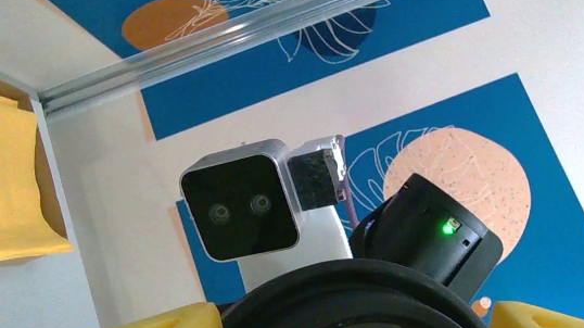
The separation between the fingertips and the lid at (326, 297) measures 0.5 in.
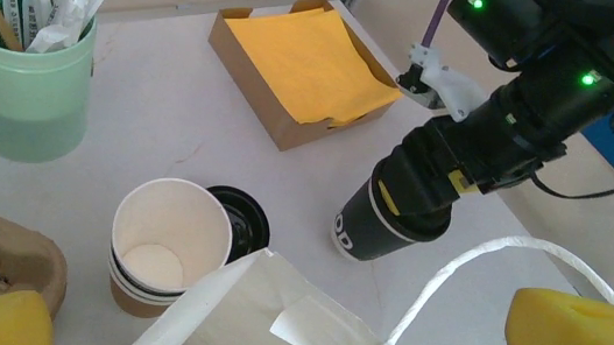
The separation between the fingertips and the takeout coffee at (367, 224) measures 14.4 in.
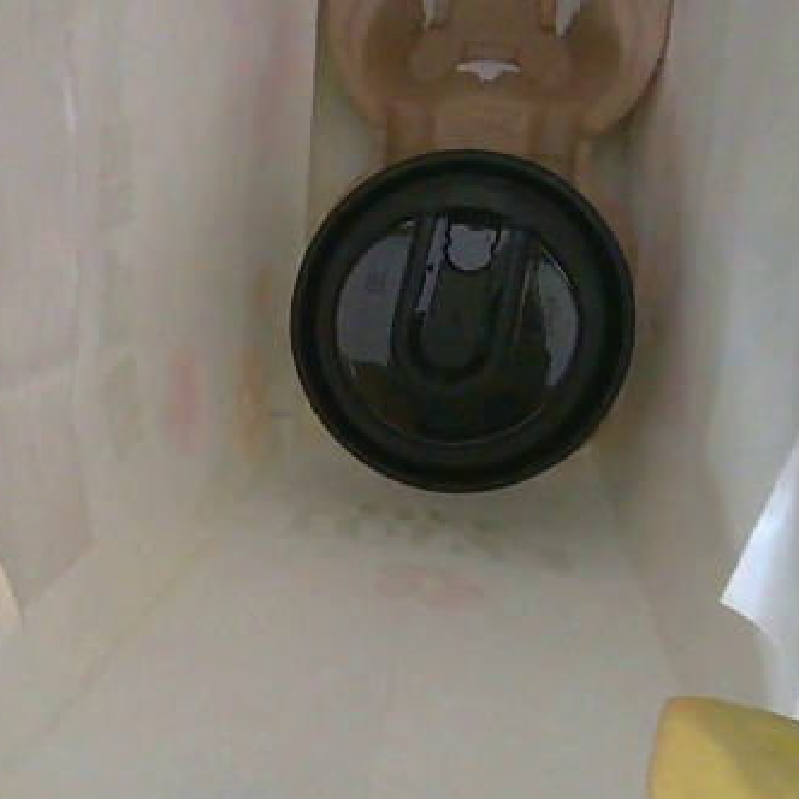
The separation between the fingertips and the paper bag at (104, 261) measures 4.5 in.
